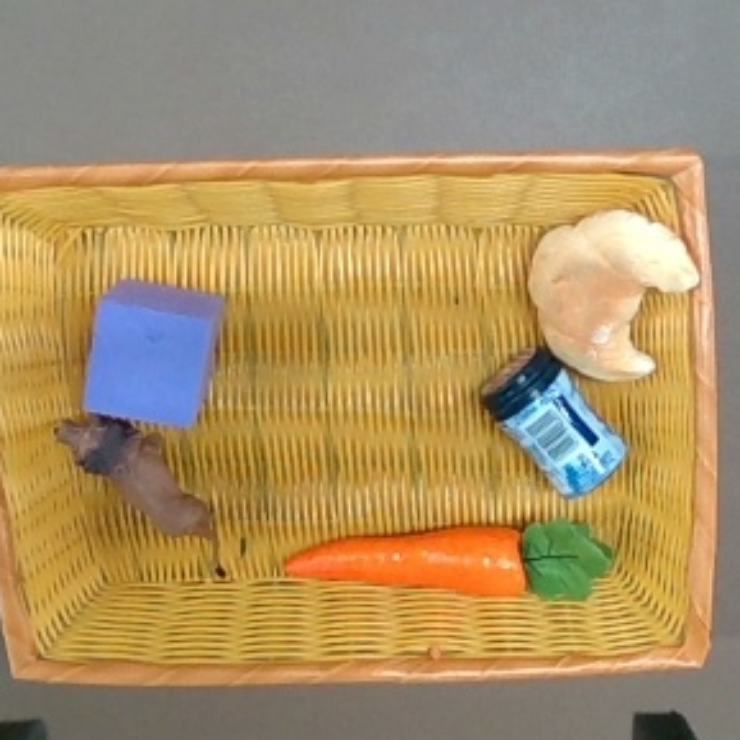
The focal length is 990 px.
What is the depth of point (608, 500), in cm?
58.6
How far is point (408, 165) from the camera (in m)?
0.50
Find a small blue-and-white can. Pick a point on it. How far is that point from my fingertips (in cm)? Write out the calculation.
Where the fingertips would meet: pixel (345, 731), depth ≈ 16.4 cm
Small blue-and-white can: pixel (559, 423), depth ≈ 54.5 cm
Forward = object depth - fingertip depth = 54.5 - 16.4 = 38.1 cm
Right of the fingertips ≈ 9.2 cm
Down from the fingertips ≈ -3.0 cm
Distance = sqrt(forward^2 + right^2 + down^2) = sqrt(38.1^2 + 9.2^2 + (-3.0)^2) = 39.3 cm
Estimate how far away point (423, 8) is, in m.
0.55
